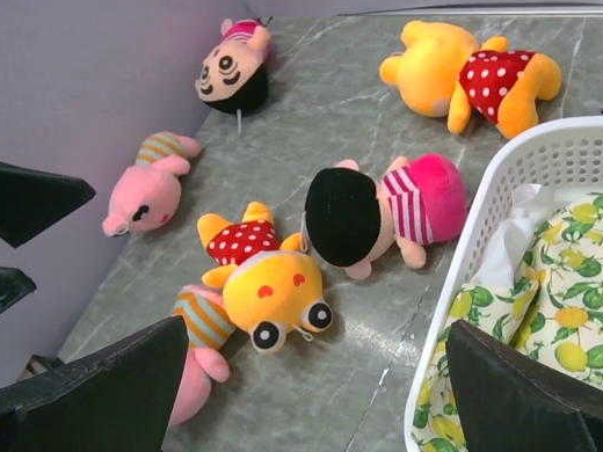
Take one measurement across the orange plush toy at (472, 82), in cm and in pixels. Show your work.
Physical size ≈ 16.8 cm
Opposite edges: (403, 52), (534, 109)
Size in pixels = √((534 - 403)² + (109 - 52)²) = 143 px
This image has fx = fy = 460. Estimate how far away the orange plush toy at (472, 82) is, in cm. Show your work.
Distance = focal length × physical size / size in pixels = 460 × 16.8 / 143 = 54.0 cm
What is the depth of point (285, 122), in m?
0.70
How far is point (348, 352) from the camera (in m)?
0.51
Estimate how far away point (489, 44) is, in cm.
53.1
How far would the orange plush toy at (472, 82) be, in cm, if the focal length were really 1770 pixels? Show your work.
Distance = focal length × physical size / size in pixels = 1770 × 16.8 / 143 = 207.9 cm
